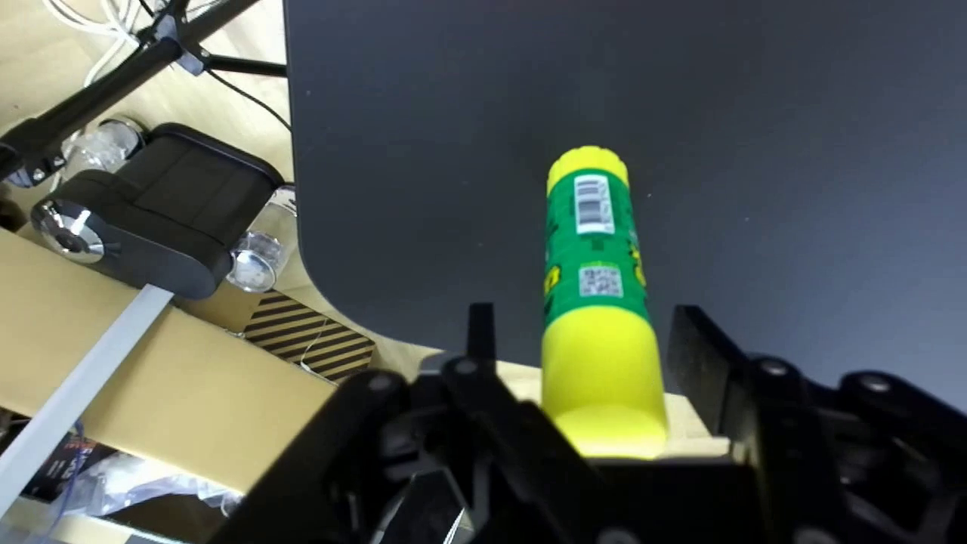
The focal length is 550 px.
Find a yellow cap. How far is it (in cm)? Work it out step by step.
Pixel: (585, 157)
Edge pixels: (549, 172), (624, 164)
Apparent size = sqrt((624 - 549)**2 + (172 - 164)**2) = 75 px
True size ~ 2.7 cm
Distance = focal length * true size / apparent size = 550 * 2.7 / 75 = 19.8 cm
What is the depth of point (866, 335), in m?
0.25
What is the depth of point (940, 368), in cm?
25.9
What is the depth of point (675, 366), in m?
0.16
